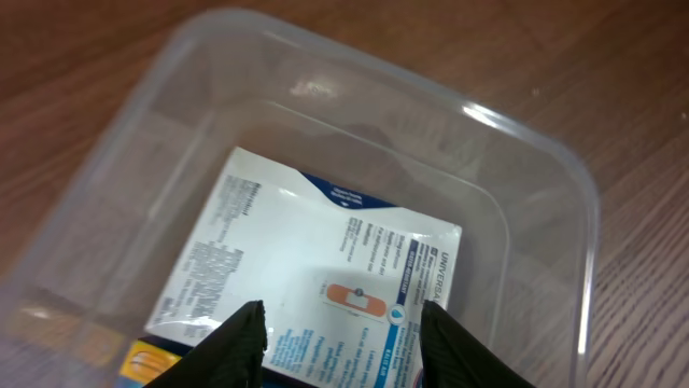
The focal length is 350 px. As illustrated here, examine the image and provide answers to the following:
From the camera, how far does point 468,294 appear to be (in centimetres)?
19.3

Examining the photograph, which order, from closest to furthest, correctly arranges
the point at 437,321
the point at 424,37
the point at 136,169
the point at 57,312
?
the point at 437,321 < the point at 57,312 < the point at 136,169 < the point at 424,37

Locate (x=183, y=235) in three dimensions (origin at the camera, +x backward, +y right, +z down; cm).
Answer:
(-18.1, -8.4, 2.1)

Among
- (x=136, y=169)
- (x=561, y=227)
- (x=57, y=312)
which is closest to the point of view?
(x=57, y=312)

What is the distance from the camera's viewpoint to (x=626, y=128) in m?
0.246

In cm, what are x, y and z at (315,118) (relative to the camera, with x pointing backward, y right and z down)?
(-21.3, -1.8, -4.7)

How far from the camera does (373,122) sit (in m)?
0.218

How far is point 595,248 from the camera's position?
21.3cm

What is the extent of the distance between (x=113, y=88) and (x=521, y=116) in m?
0.256

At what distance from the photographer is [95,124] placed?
19.2cm

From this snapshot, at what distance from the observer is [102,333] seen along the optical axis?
162mm

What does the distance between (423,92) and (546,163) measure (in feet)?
0.304

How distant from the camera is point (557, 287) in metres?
0.202

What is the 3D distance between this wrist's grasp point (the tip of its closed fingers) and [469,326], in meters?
0.121

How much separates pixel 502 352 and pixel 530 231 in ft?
0.239

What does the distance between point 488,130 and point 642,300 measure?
0.446ft

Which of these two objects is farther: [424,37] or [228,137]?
[424,37]

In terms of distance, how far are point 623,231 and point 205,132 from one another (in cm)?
26.5

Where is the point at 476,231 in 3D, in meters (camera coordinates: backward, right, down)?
(-0.205, 0.077, 0.021)

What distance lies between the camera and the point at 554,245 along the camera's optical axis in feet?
0.689

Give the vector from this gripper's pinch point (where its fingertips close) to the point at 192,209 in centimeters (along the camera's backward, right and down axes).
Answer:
(-9.0, -8.1, -2.6)

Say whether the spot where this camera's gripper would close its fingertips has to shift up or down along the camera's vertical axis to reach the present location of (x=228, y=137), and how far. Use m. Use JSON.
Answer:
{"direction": "up", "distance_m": 0.067}

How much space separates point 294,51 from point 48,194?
0.158 meters

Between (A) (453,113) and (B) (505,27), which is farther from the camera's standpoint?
(B) (505,27)

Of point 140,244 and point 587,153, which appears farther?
point 587,153

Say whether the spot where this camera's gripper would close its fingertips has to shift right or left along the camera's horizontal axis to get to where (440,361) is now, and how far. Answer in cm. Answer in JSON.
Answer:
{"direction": "right", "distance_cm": 2.2}

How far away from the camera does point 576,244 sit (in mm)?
212
